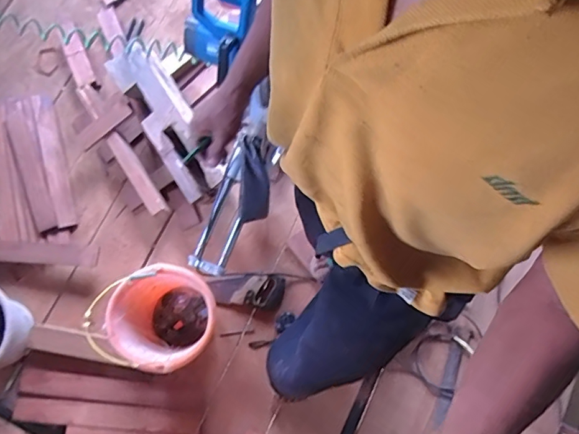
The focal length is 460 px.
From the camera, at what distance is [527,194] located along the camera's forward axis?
0.809 feet

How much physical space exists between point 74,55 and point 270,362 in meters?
1.255

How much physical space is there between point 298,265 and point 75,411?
2.567 ft

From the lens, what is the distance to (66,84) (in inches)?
64.30

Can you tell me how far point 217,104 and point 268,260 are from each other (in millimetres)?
826

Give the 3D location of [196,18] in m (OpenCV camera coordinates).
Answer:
(-0.221, -0.476, 1.104)

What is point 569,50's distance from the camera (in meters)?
0.190

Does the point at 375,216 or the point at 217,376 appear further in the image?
the point at 217,376

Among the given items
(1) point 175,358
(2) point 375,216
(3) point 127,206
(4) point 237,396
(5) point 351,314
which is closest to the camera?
(2) point 375,216

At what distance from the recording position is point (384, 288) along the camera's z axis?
0.557 metres

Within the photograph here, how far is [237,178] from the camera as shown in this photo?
4.310 feet

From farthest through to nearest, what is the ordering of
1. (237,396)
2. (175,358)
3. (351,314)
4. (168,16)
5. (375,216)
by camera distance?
1. (168,16)
2. (237,396)
3. (175,358)
4. (351,314)
5. (375,216)

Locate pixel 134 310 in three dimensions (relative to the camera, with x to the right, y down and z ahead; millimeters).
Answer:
(-433, 262, 1296)

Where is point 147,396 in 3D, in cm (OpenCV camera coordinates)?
(-42.3, 53.6, 138.2)

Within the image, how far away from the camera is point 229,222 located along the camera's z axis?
1.463m

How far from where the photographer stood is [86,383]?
1.389 meters

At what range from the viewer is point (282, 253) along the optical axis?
143.8 centimetres

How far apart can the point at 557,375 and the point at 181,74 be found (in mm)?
1422

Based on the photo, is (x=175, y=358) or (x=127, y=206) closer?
(x=175, y=358)

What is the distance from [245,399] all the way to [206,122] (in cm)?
95.9

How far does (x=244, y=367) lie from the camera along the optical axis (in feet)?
4.521

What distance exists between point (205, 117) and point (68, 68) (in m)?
1.247

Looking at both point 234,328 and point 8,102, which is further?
point 8,102
